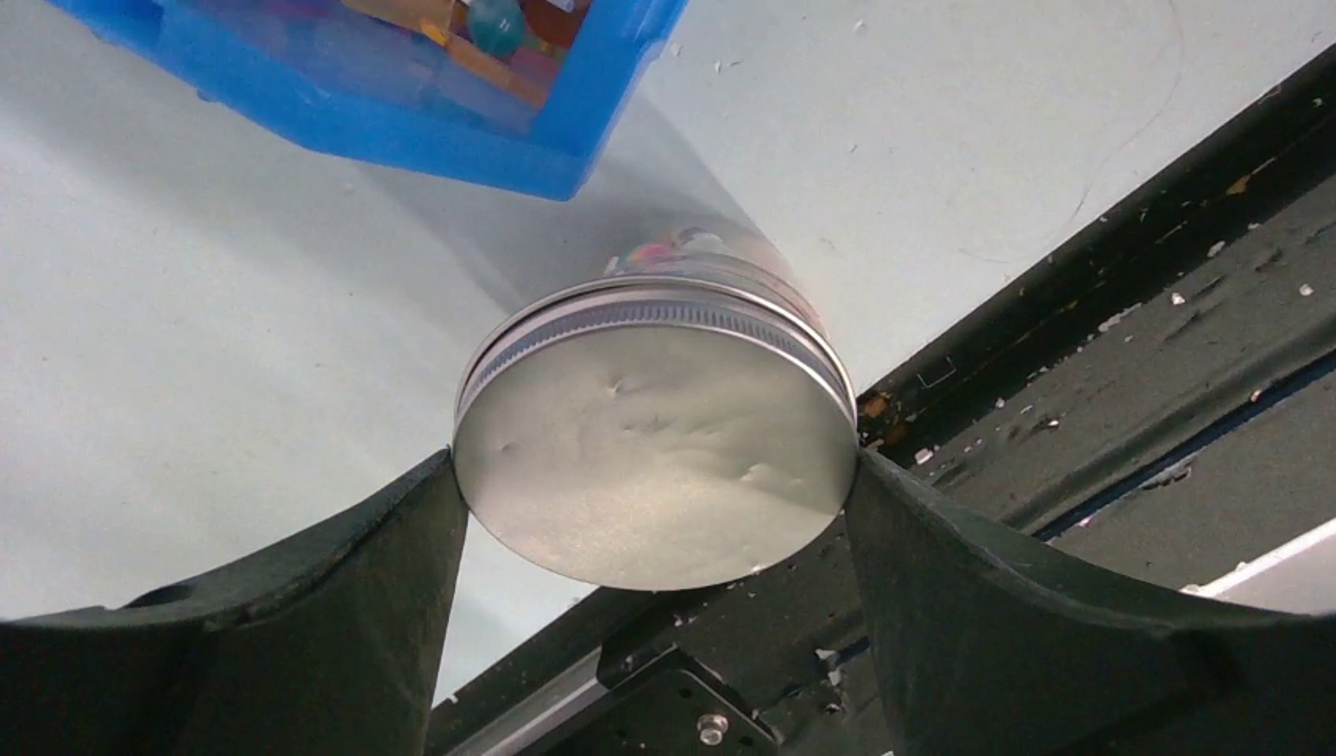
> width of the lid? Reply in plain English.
The lid has a width of 7.5 cm.
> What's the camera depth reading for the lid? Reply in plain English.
The depth of the lid is 12.8 cm.
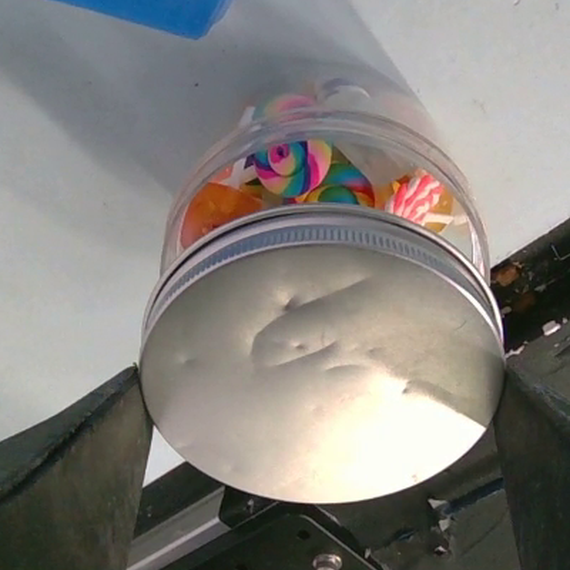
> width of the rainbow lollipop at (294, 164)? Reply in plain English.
The rainbow lollipop at (294, 164) has a width of 1.9 cm.
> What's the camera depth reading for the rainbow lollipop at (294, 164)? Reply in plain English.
The depth of the rainbow lollipop at (294, 164) is 15.5 cm.
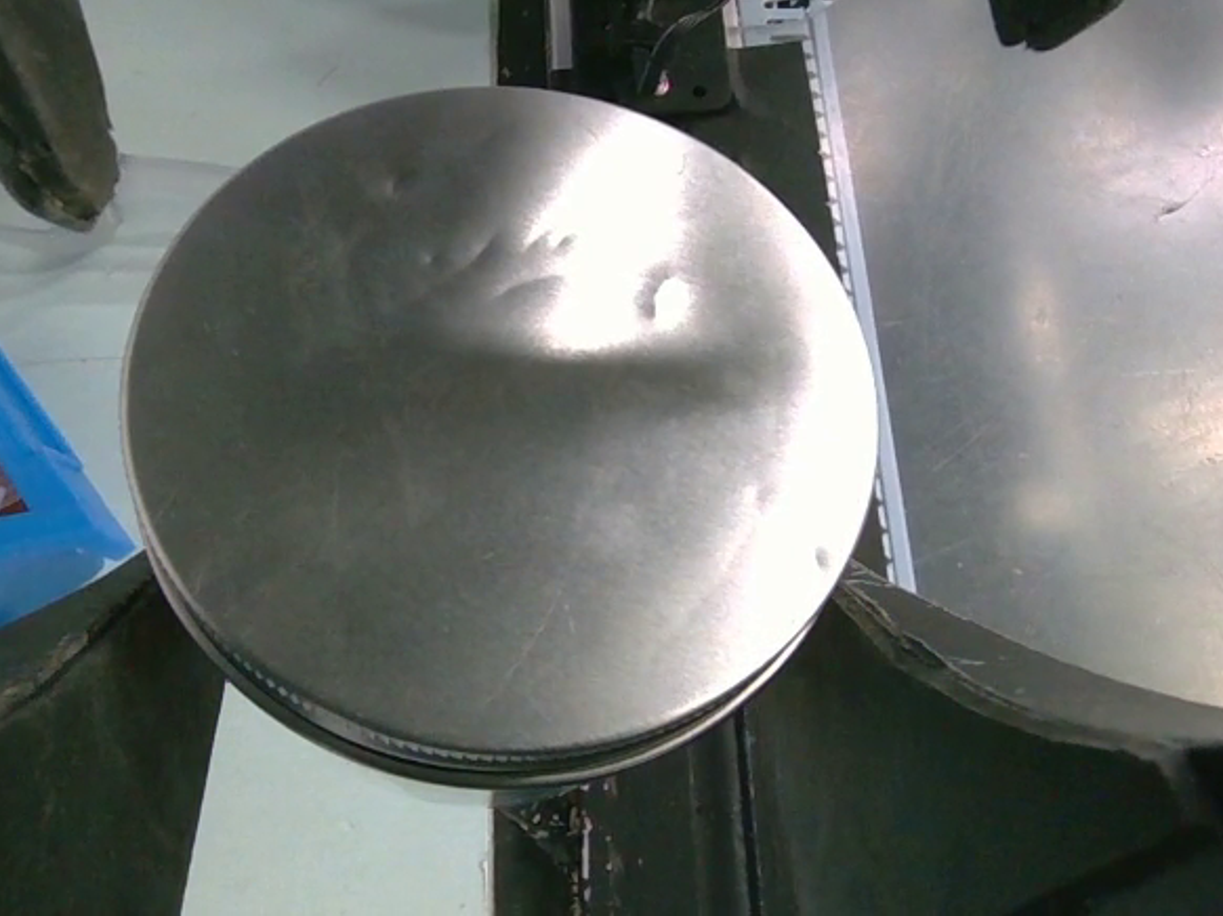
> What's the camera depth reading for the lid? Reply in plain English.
The depth of the lid is 9.6 cm.
